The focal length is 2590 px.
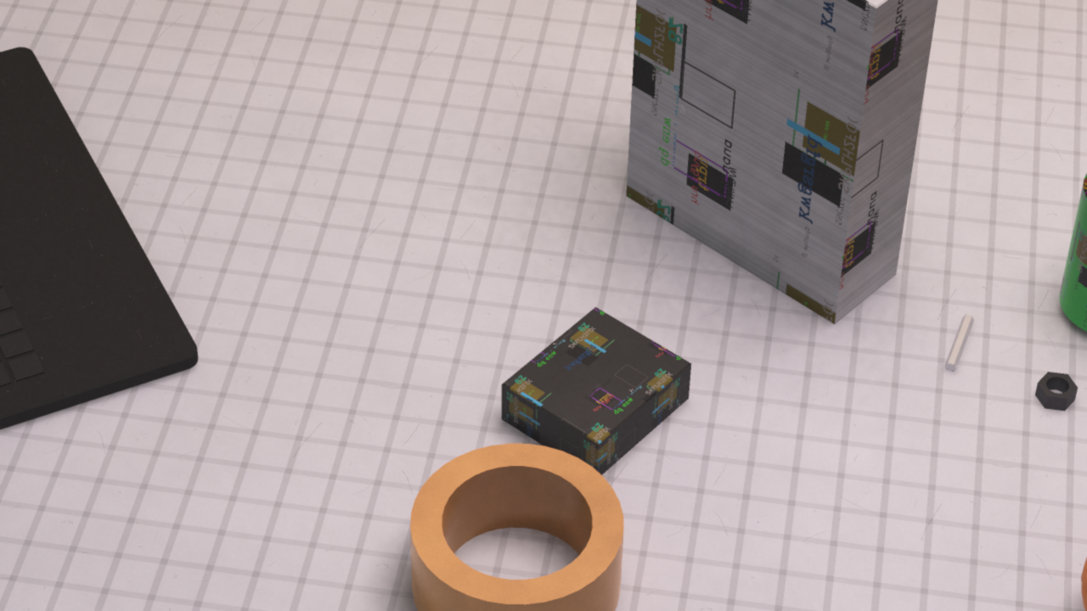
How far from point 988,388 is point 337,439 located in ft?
1.189

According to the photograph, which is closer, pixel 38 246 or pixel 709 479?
pixel 709 479

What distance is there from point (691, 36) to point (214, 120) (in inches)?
13.03

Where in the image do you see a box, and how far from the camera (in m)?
(596, 390), 1.393 m

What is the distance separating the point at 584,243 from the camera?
1.520 m

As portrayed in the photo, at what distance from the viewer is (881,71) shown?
1.358 meters

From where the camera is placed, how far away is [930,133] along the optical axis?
1.598 metres

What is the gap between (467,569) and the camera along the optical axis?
4.188ft

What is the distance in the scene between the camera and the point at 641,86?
1485 mm

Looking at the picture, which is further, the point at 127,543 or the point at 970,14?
the point at 970,14

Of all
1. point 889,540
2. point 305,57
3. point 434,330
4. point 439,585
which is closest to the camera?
point 439,585

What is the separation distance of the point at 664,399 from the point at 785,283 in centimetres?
12.7

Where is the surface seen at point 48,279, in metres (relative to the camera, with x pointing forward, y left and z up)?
(1.473, 0.282, 0.015)

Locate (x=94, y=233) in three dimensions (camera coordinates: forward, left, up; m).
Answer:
(1.502, 0.261, 0.042)

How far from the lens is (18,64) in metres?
1.613

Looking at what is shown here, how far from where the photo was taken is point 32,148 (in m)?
1.556

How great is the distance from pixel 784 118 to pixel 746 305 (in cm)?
12.7

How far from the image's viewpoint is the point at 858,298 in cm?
148.1
